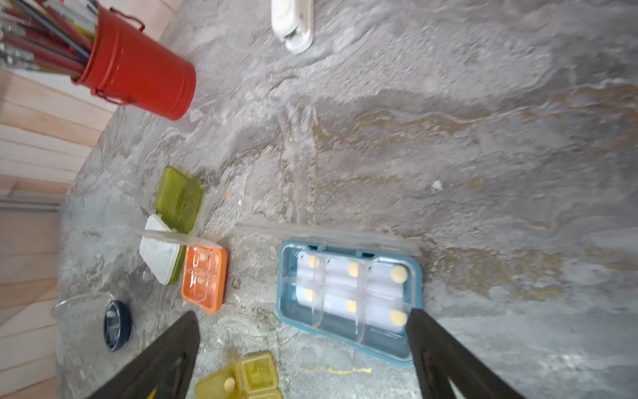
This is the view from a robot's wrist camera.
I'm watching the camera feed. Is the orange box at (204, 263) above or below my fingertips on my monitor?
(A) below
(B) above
(B)
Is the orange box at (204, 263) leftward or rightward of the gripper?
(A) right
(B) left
(B)
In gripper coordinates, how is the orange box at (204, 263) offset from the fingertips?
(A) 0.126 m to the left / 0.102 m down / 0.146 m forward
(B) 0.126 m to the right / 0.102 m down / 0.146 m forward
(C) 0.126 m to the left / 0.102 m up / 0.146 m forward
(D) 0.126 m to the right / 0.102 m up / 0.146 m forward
(A)
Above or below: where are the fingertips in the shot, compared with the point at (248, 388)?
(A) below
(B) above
(B)
